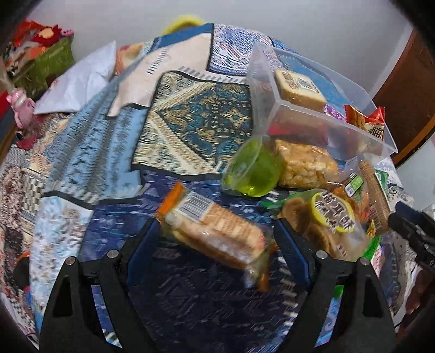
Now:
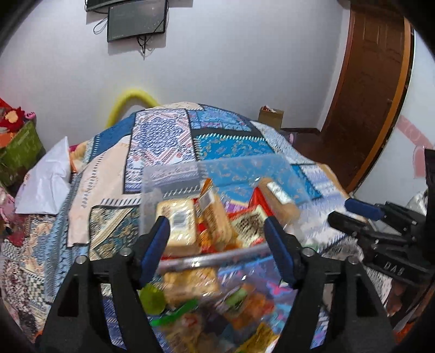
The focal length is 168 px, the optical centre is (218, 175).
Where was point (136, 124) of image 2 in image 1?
[217, 28]
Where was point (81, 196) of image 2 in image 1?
[146, 66]
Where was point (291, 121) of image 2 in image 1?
hidden
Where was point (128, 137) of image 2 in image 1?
[209, 34]
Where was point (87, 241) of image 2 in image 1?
[147, 104]
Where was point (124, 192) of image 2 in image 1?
[207, 69]
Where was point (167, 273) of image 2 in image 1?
[280, 138]
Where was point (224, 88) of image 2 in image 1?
[282, 41]
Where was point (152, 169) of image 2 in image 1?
[262, 47]
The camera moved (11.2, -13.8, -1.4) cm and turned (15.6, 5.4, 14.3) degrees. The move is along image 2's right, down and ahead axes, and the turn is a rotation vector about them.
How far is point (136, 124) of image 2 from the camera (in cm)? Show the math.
Match in image 1: (217, 28)
Lens distortion: too large to triangulate
Depth by eye ~ 43.4 cm
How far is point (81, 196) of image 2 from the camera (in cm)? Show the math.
Match in image 1: (146, 66)
Lens distortion: too large to triangulate
Depth by eye ~ 28.4 cm
